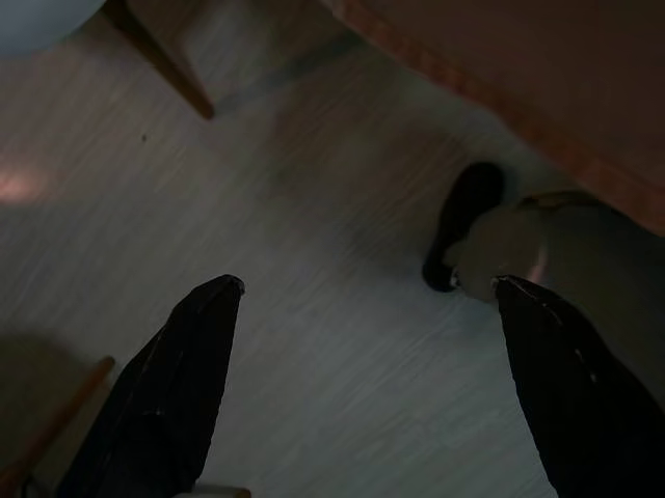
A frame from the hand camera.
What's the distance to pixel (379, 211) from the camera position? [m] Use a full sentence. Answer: Pixel (379, 211) has a depth from the camera of 0.618 m.
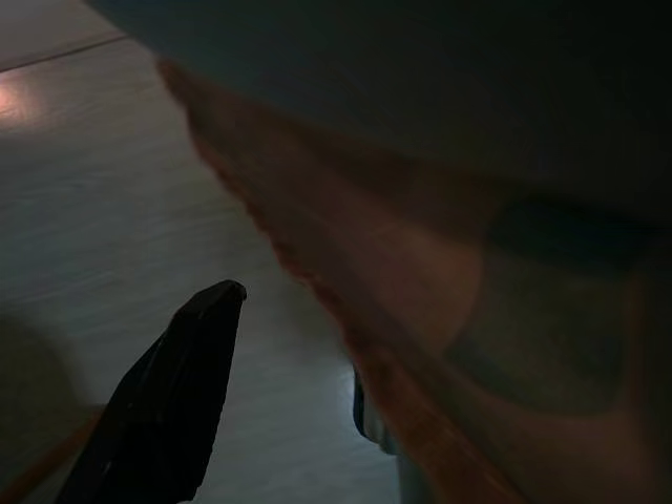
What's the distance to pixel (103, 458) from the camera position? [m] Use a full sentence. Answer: Pixel (103, 458) has a depth from the camera of 0.065 m.
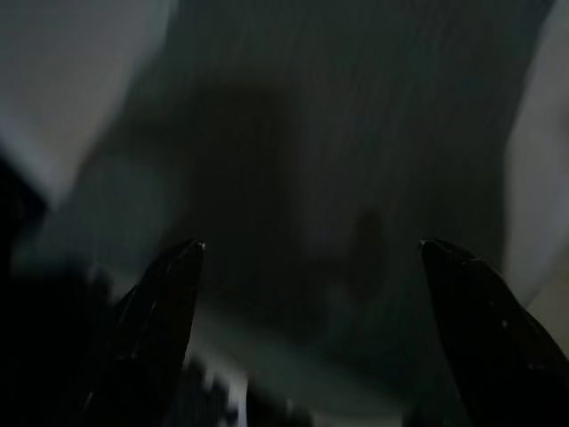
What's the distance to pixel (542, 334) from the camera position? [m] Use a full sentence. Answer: Pixel (542, 334) has a depth from the camera of 0.068 m.
